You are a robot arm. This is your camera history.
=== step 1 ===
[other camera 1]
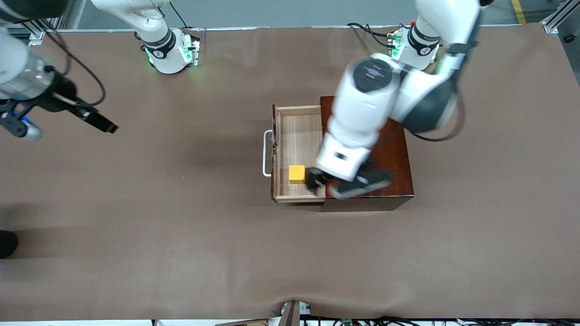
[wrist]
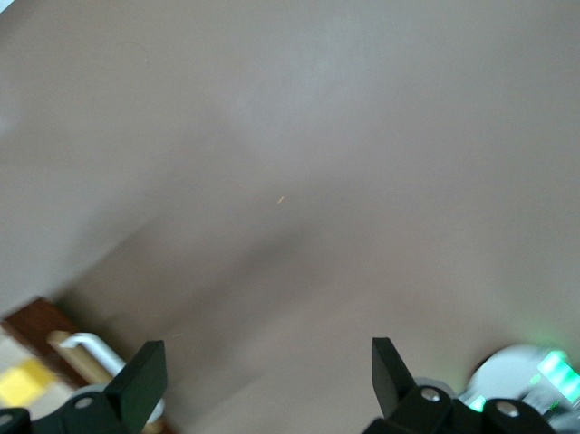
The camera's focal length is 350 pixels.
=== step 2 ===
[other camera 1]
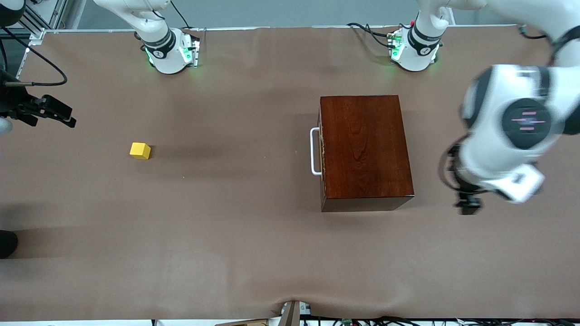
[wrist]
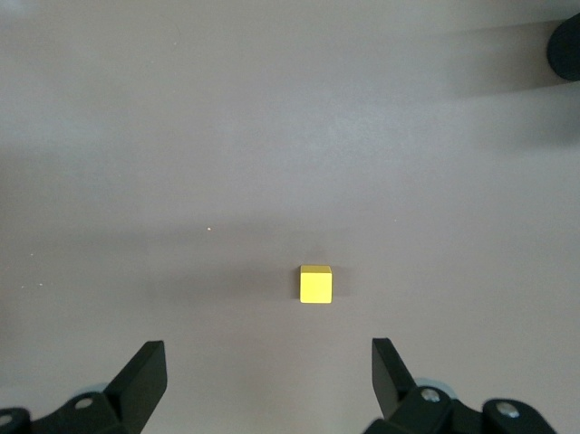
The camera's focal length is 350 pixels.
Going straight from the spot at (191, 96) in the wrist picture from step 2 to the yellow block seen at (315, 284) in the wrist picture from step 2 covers 36 centimeters.
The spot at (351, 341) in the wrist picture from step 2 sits 60 centimeters from the camera.
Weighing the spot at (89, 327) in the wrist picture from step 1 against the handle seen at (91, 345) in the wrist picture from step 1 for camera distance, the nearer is the handle seen at (91, 345) in the wrist picture from step 1.
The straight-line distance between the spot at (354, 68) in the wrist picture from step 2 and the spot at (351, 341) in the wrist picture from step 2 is 45 centimeters.
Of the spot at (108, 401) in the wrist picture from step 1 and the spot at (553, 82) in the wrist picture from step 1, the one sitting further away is the spot at (553, 82) in the wrist picture from step 1.
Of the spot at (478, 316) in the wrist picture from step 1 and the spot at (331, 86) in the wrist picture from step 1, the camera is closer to the spot at (331, 86) in the wrist picture from step 1.
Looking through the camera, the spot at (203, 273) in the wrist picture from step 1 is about 61 centimeters away.
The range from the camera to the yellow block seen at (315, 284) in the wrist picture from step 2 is 54 centimeters.
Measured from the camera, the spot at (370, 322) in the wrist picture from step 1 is 62 centimeters away.
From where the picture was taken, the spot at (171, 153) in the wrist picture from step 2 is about 57 centimeters away.
